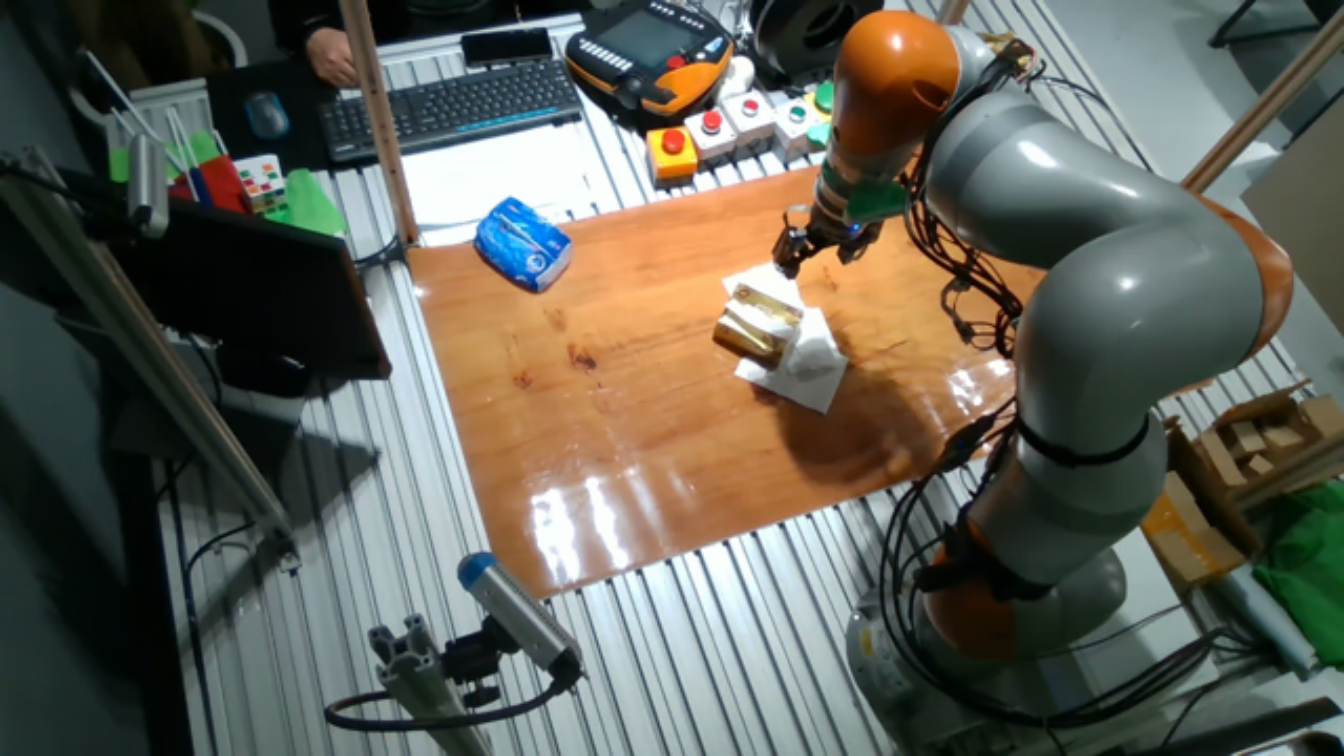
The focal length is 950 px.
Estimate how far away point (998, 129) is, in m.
0.846
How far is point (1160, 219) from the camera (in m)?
0.757
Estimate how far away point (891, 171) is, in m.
1.082
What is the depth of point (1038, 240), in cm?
83.6
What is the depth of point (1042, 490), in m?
0.857
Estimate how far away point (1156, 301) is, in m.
0.693
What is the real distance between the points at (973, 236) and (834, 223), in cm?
34.2
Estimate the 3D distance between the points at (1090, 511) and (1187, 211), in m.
0.266
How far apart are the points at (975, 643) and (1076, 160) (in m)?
0.477
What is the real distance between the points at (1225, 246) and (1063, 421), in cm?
17.4
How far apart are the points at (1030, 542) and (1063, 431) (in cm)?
16.0
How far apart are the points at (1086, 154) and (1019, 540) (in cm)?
35.5
